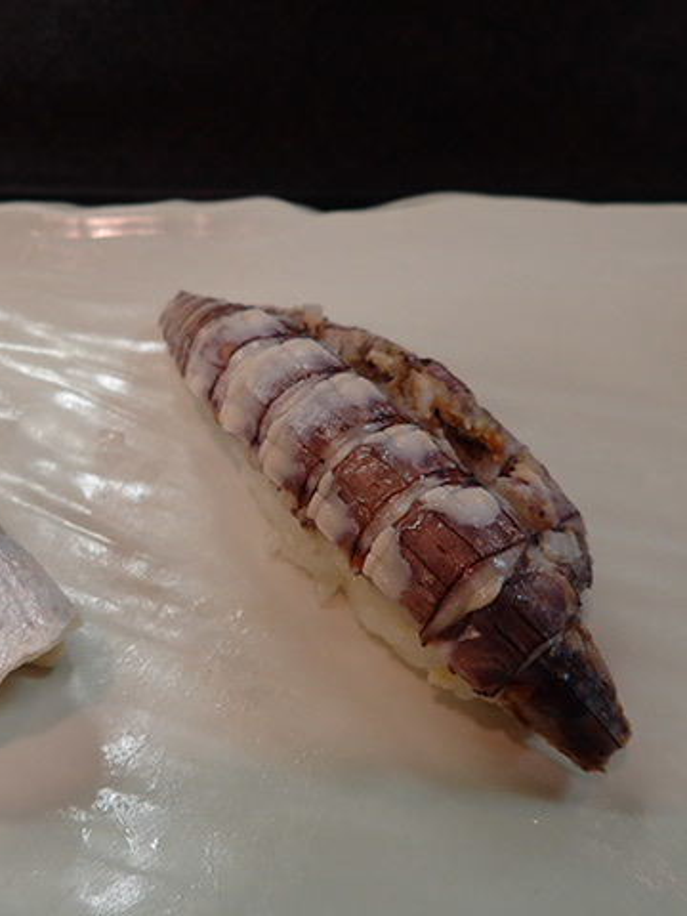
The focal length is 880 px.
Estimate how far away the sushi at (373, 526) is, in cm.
13.9
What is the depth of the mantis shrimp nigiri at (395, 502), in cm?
13.9
